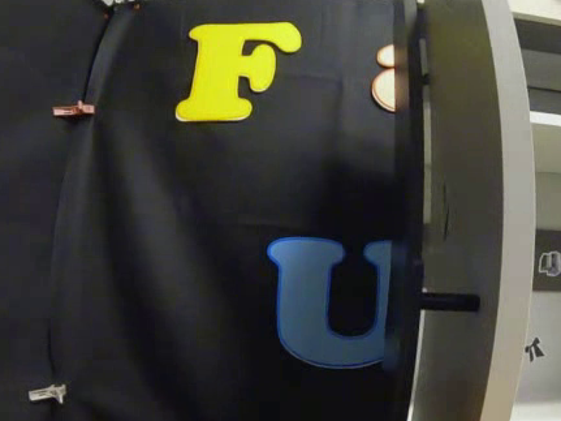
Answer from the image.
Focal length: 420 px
**Tell me the distance from the camera to the point at (310, 71).**
around 978 mm

**Need to know the nearer one: the point at (290, 155) or the point at (527, 365).**
the point at (527, 365)

**Tell me the distance from the viewpoint to the point at (21, 309).**
around 637 mm

**How far away does the point at (533, 13) sit from the point where this was shot?**
around 412 mm

**Depth reading at the point at (359, 219)?**
around 936 mm

